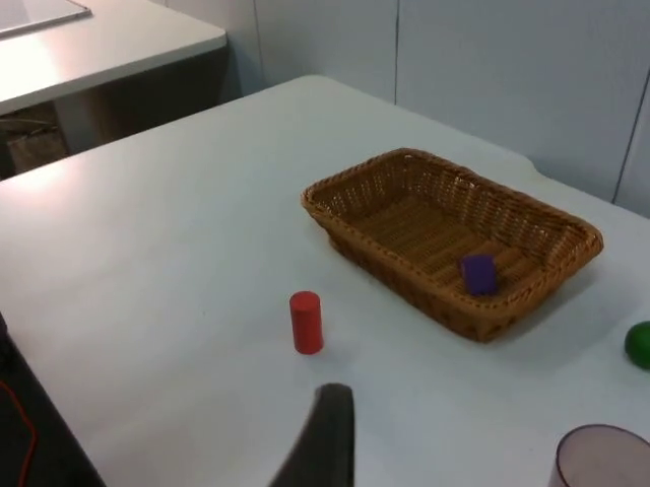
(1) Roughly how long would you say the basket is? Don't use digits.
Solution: thirty centimetres
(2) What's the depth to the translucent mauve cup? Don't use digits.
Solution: forty-two centimetres
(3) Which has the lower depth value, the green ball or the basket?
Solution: the green ball
